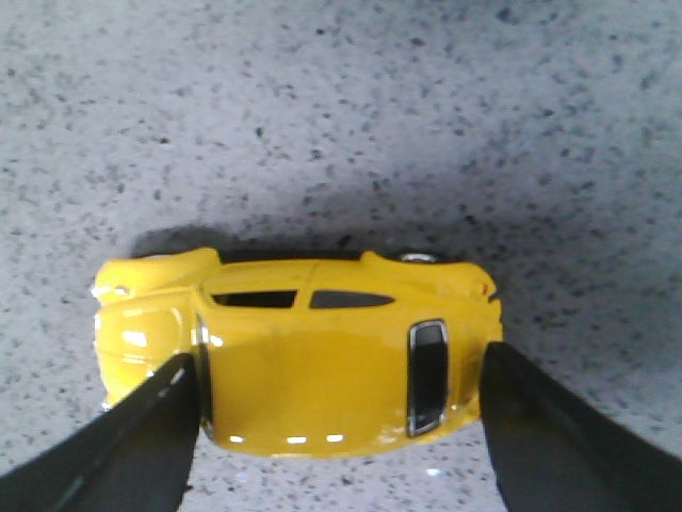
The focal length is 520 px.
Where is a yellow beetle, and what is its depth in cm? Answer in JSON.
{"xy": [327, 357], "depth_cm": 10.7}
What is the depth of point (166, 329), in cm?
11.7
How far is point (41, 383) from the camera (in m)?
0.161
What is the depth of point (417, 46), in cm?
13.4
